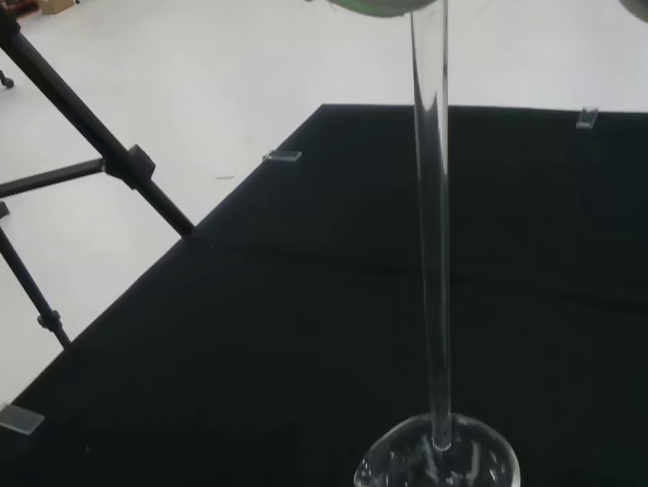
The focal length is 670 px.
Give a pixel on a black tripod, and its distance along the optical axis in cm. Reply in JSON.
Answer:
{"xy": [70, 169], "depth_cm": 68.1}

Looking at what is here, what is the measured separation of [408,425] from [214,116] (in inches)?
99.96

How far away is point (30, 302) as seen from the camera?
6.300 feet

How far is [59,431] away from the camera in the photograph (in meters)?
0.50

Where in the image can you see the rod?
(433, 234)

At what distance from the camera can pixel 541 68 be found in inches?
103.71

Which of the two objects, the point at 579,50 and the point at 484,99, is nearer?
the point at 484,99

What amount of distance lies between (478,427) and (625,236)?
33.0cm

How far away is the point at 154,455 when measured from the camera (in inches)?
18.19

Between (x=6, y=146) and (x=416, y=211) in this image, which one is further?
(x=6, y=146)

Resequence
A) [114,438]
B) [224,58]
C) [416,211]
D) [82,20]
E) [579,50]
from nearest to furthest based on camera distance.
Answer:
[114,438] → [416,211] → [579,50] → [224,58] → [82,20]

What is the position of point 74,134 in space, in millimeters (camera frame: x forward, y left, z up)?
(2803, 1038, 456)

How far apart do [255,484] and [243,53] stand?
3126mm

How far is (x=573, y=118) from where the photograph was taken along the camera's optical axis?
0.77 m

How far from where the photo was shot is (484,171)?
0.71 meters

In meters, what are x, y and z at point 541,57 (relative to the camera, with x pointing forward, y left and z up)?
(2.724, -0.878, 0.753)

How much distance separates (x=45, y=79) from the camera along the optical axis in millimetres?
611

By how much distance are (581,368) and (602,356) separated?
1.9 centimetres

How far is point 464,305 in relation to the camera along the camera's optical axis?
536 mm
